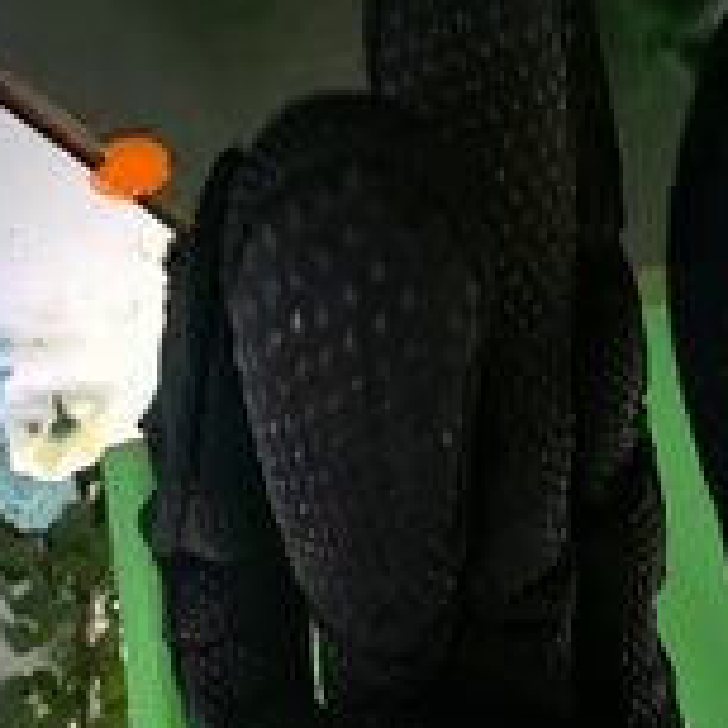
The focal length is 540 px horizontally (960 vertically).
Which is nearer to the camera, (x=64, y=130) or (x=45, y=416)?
(x=64, y=130)

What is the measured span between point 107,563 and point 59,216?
10.138 feet

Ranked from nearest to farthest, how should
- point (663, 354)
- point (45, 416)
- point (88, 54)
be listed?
point (88, 54) < point (45, 416) < point (663, 354)

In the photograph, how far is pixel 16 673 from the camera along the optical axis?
109.67 inches

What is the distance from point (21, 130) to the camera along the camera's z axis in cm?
12.4

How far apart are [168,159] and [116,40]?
0.104 feet

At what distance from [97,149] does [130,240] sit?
0.035 metres

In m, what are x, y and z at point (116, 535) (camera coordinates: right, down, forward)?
(-0.632, 0.252, 1.468)

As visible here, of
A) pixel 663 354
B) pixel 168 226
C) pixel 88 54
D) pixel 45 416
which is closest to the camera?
pixel 88 54

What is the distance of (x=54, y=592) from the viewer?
282.5 cm

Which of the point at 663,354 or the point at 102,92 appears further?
the point at 663,354

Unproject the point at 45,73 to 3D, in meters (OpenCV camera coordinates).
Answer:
(-0.060, -0.031, 0.112)

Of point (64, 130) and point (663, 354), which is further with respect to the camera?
point (663, 354)

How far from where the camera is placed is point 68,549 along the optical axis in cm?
282.5

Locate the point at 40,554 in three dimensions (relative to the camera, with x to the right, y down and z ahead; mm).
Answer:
(-1548, 524, 2783)

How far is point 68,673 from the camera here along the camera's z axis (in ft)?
9.425

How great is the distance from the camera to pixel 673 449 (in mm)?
1025

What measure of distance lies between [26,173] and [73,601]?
3.146 meters

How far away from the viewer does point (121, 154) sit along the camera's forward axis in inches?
5.27

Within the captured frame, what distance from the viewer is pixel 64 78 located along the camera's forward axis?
11.4 centimetres

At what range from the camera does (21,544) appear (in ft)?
9.071

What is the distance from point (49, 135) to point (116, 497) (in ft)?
4.827

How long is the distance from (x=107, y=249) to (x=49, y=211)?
0.068ft
